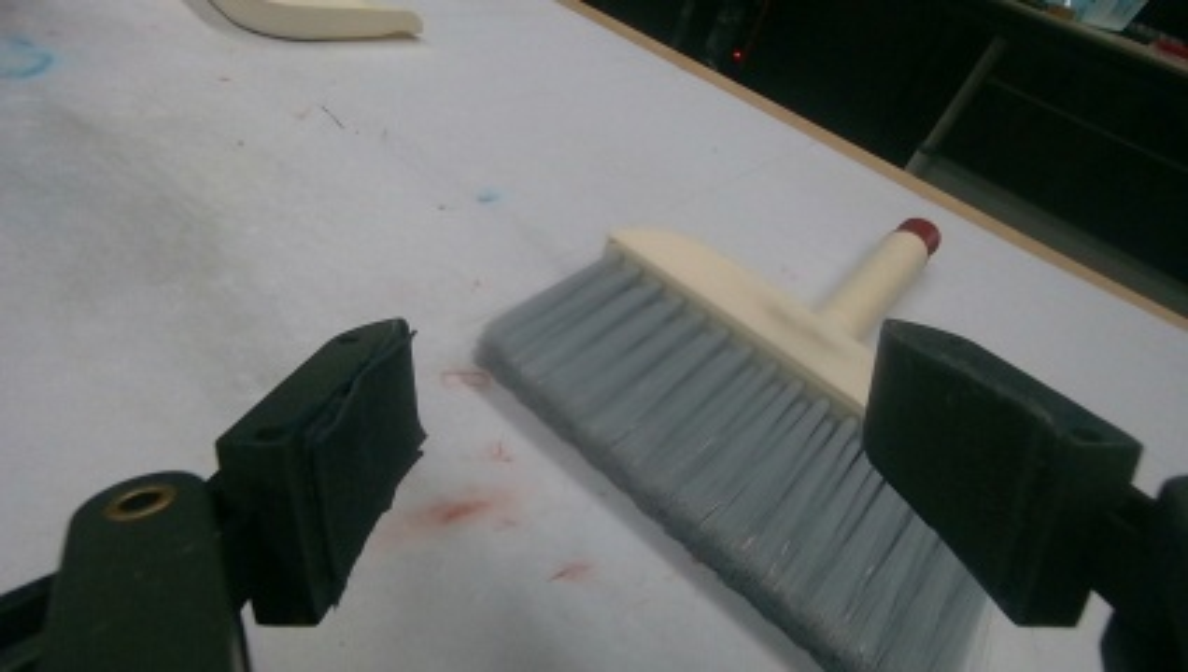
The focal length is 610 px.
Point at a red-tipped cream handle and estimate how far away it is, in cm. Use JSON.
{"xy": [855, 306], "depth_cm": 23.8}
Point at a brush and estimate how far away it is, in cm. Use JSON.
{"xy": [699, 382], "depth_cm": 18.8}
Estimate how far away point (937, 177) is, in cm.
151.0
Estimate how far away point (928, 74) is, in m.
1.477
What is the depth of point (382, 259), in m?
0.214
